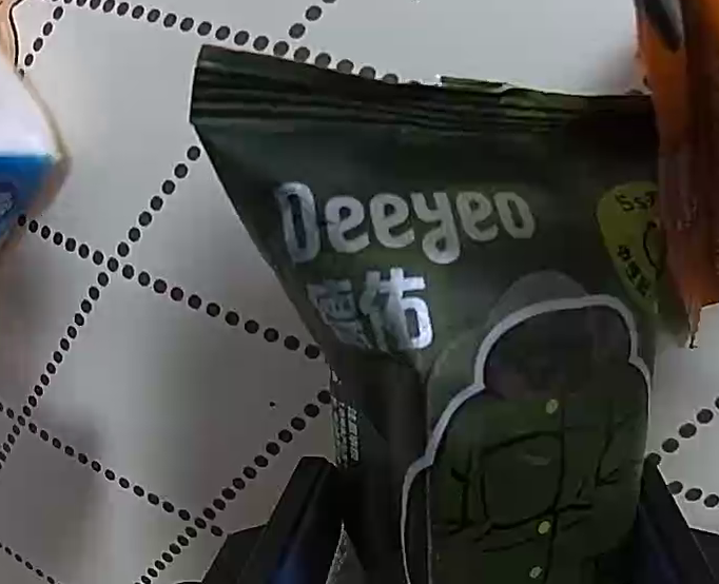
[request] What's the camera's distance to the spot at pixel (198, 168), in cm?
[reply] Approx. 11.9 cm
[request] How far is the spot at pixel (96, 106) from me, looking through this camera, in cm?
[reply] Approx. 12.3 cm
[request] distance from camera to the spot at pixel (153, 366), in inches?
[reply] Approx. 5.2 in
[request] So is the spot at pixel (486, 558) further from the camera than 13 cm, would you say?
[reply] No
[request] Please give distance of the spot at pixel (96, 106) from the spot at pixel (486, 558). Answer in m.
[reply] Approx. 0.111 m
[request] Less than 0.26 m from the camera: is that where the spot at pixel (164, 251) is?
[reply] Yes
